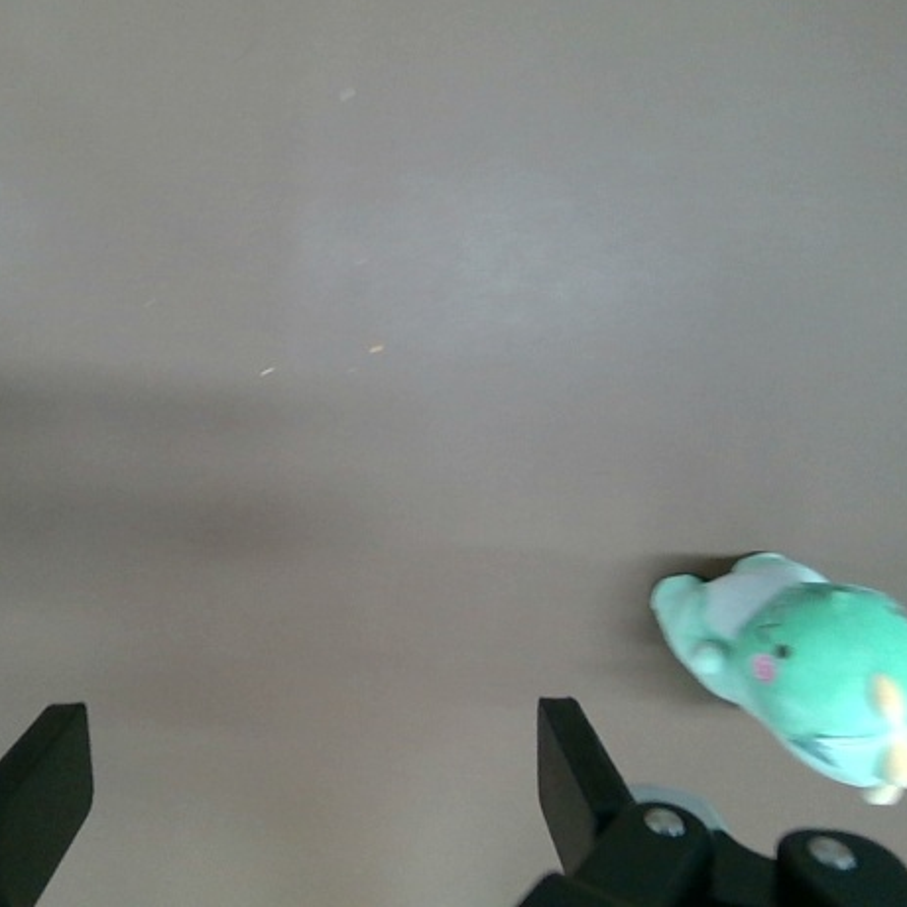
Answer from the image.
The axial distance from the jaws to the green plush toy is twenty-four centimetres.
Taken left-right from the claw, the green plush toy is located twenty-seven centimetres to the right.
